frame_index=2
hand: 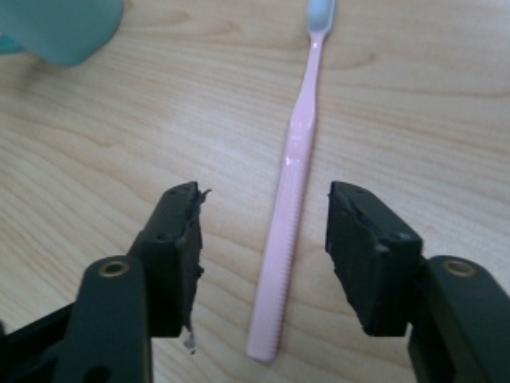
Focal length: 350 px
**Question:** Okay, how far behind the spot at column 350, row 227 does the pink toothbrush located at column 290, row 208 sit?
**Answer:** The pink toothbrush located at column 290, row 208 is farther by 7.0 centimeters.

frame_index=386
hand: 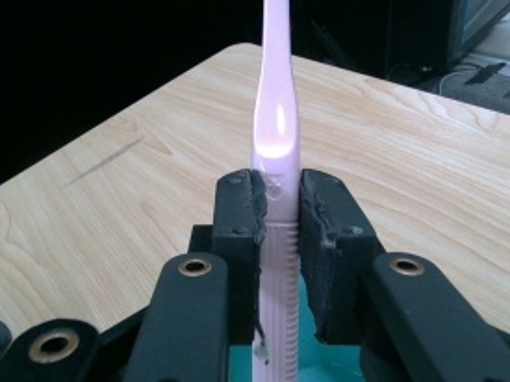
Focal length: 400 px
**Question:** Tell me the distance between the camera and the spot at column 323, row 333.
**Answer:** 8.2 centimeters, roughly.

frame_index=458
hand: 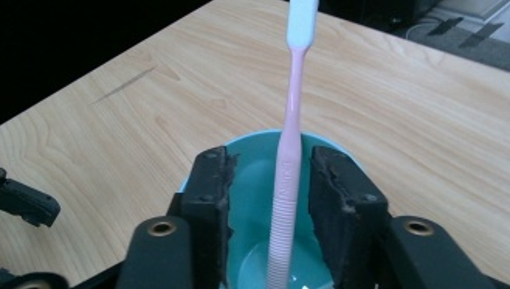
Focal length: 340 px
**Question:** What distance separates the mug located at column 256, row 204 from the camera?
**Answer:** Its depth is about 20.6 centimeters.

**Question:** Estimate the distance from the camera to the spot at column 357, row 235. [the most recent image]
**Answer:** Estimated at 7.4 centimeters.

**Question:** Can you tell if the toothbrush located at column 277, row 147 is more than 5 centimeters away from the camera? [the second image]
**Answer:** Yes.

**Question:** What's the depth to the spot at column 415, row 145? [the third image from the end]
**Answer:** Approximately 15.5 centimeters.

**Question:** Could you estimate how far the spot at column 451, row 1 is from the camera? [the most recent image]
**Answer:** 156.6 centimeters or so.

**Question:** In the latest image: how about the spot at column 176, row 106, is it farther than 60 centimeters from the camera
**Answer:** No.

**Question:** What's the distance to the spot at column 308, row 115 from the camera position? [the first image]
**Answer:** Roughly 16.9 centimeters.

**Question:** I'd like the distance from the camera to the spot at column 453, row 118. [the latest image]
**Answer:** I'd estimate 28.7 centimeters.

